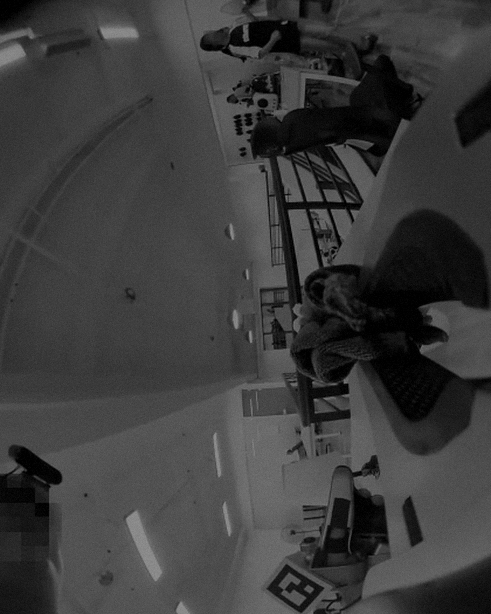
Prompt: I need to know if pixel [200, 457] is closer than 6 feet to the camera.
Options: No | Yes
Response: No

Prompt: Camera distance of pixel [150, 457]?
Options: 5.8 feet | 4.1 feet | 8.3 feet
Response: 8.3 feet

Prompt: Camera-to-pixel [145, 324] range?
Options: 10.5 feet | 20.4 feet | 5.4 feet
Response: 10.5 feet

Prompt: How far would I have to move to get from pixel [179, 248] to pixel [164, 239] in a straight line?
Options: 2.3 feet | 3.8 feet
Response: 2.3 feet

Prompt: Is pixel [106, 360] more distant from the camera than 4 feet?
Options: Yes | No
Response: Yes

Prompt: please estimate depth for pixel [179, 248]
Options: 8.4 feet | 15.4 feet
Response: 15.4 feet

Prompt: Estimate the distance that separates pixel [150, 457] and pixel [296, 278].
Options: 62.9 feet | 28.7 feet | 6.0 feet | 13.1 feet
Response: 13.1 feet

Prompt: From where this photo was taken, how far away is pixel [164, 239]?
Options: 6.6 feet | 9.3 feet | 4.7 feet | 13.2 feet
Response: 13.2 feet

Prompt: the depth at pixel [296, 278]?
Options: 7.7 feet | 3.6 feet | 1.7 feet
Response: 3.6 feet

